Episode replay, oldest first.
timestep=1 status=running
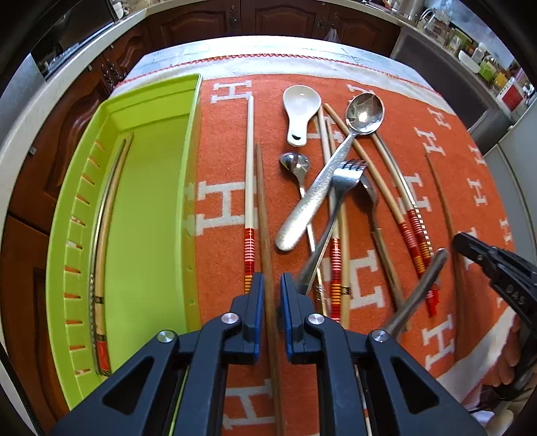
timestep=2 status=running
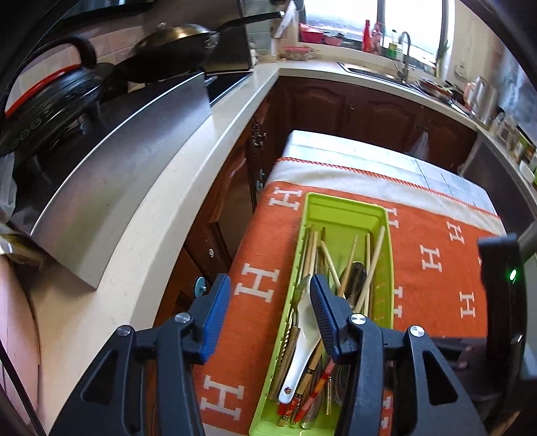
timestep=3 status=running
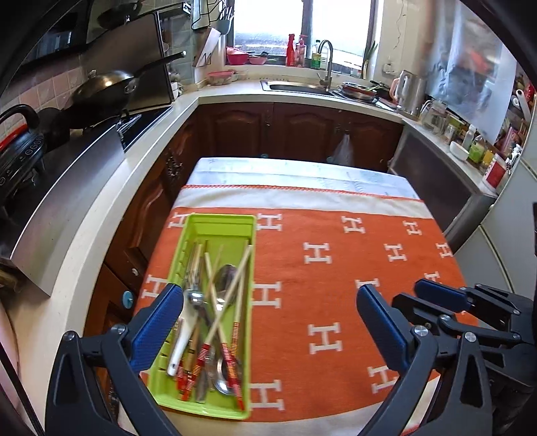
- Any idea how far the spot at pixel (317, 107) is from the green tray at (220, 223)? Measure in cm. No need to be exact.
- That's roughly 81 cm.
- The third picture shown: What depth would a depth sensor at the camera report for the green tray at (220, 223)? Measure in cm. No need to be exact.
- Estimated at 35 cm.
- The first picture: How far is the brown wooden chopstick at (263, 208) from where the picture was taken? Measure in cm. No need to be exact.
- Somewhere near 15 cm.
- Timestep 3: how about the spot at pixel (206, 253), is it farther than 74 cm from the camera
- No.
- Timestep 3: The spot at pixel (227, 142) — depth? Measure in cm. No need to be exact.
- Estimated at 95 cm.
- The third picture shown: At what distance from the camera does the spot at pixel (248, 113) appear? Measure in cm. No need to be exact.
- Close to 84 cm.
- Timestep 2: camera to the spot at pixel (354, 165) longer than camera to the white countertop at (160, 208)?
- Yes.
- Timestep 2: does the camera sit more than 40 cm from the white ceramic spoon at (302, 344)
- No.
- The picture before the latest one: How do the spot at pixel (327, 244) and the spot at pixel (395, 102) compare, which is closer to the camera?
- The spot at pixel (327, 244) is closer.
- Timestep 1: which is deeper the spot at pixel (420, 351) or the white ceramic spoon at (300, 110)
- My answer is the white ceramic spoon at (300, 110).
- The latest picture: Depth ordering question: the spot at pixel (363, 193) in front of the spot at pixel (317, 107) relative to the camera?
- Yes.
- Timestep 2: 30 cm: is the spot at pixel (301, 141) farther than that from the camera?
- Yes.
